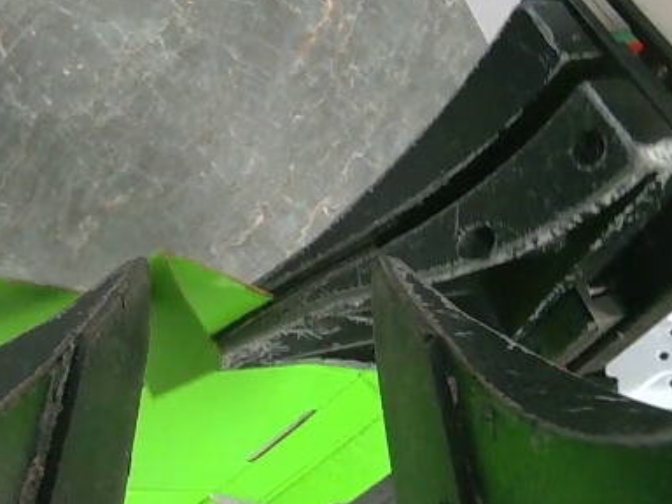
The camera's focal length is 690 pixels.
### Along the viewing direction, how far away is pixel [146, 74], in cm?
47.2 cm

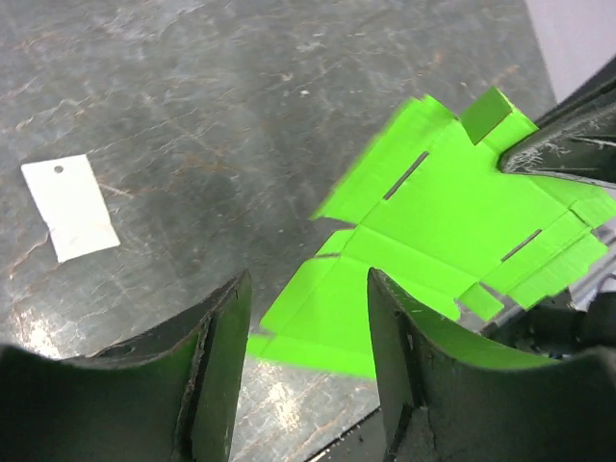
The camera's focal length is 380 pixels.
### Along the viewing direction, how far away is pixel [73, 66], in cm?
30.7 cm

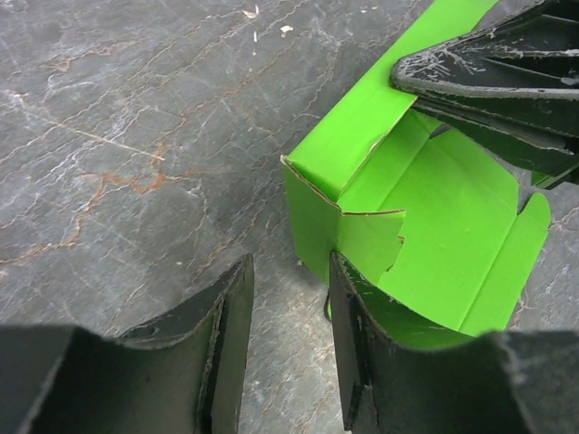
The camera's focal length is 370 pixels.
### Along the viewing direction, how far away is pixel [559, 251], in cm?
24.3 cm

